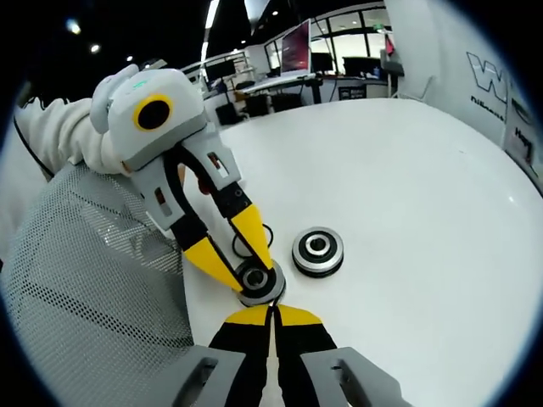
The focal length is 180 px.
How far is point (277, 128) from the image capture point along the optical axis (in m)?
0.397

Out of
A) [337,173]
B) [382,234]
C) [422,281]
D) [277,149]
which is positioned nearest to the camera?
[422,281]

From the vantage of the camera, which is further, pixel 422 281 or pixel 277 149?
pixel 277 149

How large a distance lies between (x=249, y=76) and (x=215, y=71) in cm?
95.3

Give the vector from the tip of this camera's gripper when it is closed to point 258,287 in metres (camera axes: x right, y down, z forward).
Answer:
(-0.015, -0.009, 0.000)

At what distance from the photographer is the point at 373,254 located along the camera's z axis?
0.142 m

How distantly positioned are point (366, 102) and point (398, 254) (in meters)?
0.641

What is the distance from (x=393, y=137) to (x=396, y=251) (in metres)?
0.278

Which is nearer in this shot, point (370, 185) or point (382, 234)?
point (382, 234)

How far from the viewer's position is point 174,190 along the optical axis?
4.97 inches

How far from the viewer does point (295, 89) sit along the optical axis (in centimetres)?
159.5

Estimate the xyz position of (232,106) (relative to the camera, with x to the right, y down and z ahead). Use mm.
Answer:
(-712, -1939, 2669)

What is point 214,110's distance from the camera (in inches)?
108.23

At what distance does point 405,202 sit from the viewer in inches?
6.77

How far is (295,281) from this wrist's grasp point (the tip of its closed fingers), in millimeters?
24

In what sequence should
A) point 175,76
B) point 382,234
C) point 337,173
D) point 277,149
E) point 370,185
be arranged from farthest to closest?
point 277,149
point 337,173
point 370,185
point 382,234
point 175,76

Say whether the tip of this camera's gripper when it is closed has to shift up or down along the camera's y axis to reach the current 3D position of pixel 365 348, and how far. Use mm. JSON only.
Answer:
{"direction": "down", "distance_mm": 33}

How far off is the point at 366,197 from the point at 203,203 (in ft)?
0.713

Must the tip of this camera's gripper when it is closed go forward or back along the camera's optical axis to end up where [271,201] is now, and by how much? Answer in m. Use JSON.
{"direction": "forward", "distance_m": 0.092}

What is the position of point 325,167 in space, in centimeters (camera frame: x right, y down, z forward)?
(7.5, -7.2, 24.5)

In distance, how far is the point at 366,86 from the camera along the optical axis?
139.0cm

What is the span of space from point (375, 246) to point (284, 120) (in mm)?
408

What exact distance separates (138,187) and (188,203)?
0.155 ft

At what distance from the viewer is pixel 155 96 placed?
0.242 feet

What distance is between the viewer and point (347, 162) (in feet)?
0.804

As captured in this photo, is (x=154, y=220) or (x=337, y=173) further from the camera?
(x=337, y=173)

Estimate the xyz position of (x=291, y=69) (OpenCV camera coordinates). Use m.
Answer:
(0.072, -0.595, 0.540)
